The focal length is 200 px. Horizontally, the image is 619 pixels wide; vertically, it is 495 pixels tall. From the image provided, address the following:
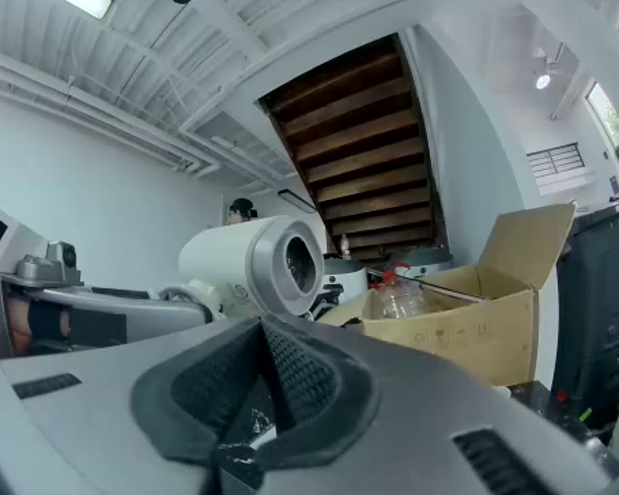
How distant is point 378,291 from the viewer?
1012 mm

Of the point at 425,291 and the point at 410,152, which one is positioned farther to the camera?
the point at 410,152

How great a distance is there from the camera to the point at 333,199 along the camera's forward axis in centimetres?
225.6

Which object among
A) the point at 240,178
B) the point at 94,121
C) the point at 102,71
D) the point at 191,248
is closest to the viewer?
the point at 191,248

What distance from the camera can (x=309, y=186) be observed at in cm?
216.2

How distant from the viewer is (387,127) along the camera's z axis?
5.130ft

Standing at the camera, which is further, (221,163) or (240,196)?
(240,196)

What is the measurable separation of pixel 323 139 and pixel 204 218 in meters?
1.786

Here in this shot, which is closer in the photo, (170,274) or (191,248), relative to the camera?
(191,248)

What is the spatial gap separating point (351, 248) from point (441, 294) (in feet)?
6.356

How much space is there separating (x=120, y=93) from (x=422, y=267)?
300.6 cm

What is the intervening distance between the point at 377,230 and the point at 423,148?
1159 millimetres

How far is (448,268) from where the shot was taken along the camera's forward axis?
146.2 cm

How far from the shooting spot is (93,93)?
0.899m

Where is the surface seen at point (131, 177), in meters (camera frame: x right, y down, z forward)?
(-1.865, -0.691, 1.569)

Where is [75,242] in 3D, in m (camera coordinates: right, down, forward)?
(-2.039, 0.061, 1.117)

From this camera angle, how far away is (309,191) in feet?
7.176

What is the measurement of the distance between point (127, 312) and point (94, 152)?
96.20 inches

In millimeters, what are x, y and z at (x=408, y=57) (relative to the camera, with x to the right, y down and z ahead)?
(839, -1366, 1129)

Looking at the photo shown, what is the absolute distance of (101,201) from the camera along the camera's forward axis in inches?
51.69

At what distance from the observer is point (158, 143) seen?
1.557 metres

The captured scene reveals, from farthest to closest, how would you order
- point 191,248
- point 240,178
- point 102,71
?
point 240,178
point 102,71
point 191,248

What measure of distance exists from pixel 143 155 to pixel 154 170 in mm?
218
